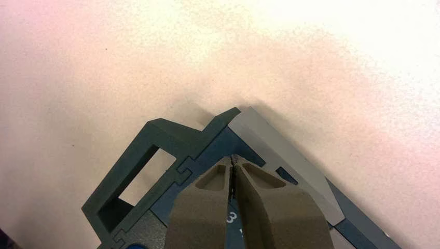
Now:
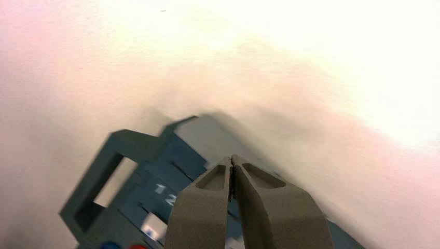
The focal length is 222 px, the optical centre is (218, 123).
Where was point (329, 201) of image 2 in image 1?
[381, 211]
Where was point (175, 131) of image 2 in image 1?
[225, 124]
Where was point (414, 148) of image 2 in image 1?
out of view
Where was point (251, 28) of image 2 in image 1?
[306, 10]
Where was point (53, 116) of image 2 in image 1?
[72, 101]
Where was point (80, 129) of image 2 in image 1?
[101, 116]
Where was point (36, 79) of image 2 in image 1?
[56, 59]
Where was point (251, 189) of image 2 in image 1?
on the gripper
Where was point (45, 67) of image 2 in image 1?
[67, 46]
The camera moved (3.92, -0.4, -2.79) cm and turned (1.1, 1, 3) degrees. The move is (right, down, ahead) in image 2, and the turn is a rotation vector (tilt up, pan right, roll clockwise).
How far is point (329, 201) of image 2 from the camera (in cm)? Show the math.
Match in image 1: (381, 211)
Lens distortion: small
Corrected for the turn = (381, 211) rotated by (-1.1, -1, -3) degrees = (381, 206)
Disparity in x = 381 - 329 = 52 px
Pixels from centre = 381 - 218 = 163 px
Depth = (focal length * move right - pixels from centre * move ahead) / disparity = (222 * 3.92 - 163 * (-2.79)) / 52 = (870.24 - (-454.77)) / 52 = 1325.01 / 52 = 25.5 cm
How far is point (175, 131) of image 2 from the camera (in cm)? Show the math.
Match in image 1: (225, 124)
Lens distortion: small
Corrected for the turn = (225, 124) rotated by (-1.1, -1, -3) degrees = (221, 128)
Disparity in x = 221 - 175 = 46 px
Pixels from centre = 221 - 218 = 3 px
Depth = (focal length * move right - pixels from centre * move ahead) / disparity = (222 * 3.92 - 3 * (-2.79)) / 46 = (870.24 - (-8.37)) / 46 = 878.61 / 46 = 19.1 cm
